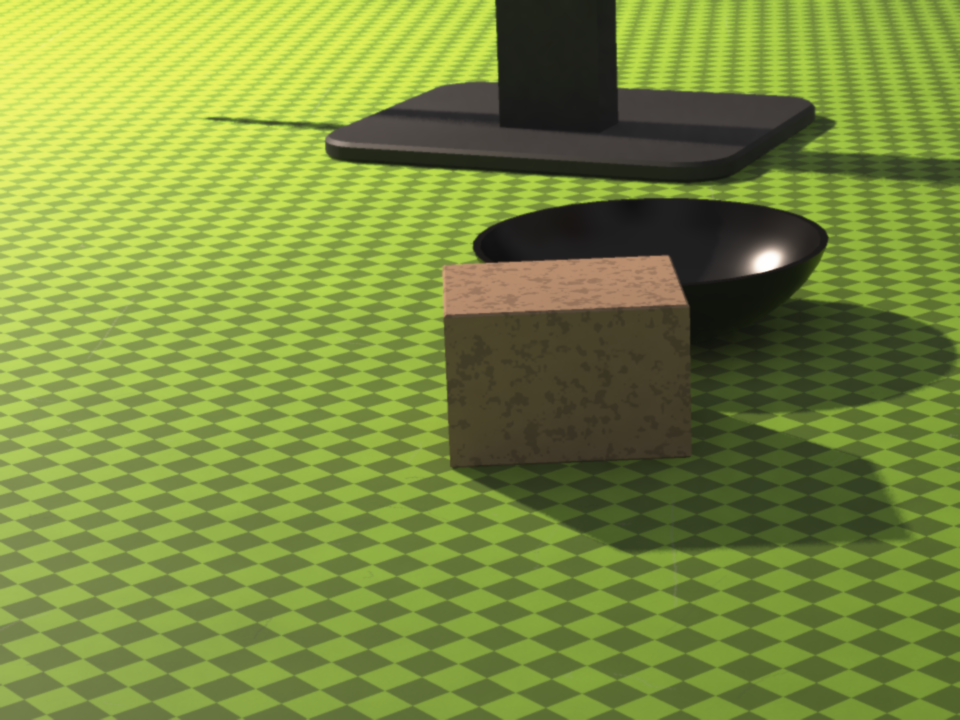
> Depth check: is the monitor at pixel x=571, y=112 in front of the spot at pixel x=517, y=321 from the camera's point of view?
no
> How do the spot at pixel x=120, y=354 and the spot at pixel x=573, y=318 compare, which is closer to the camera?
the spot at pixel x=573, y=318
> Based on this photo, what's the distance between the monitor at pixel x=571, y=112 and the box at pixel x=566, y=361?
464mm
